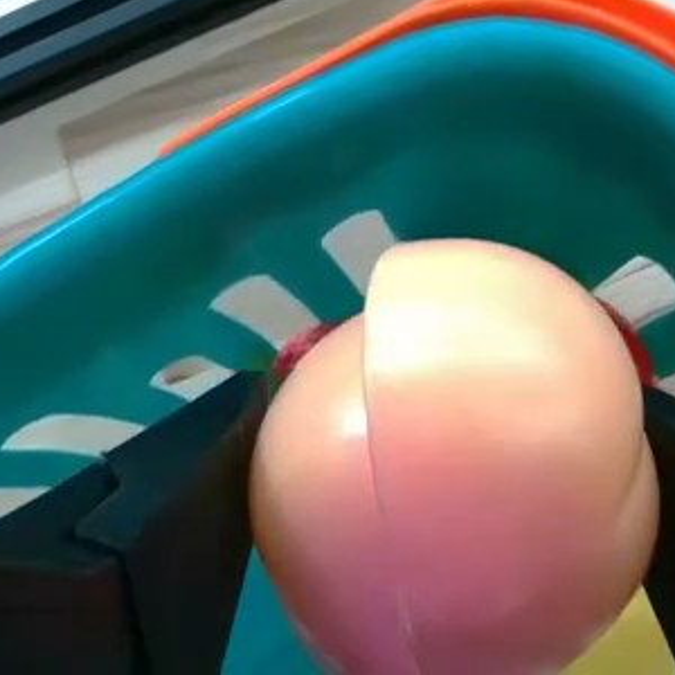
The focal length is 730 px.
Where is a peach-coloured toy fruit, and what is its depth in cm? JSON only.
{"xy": [453, 473], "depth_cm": 7.6}
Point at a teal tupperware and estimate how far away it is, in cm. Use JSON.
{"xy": [502, 131], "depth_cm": 12.4}
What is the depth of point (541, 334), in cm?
8.3
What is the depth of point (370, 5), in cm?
22.6
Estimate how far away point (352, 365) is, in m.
0.084
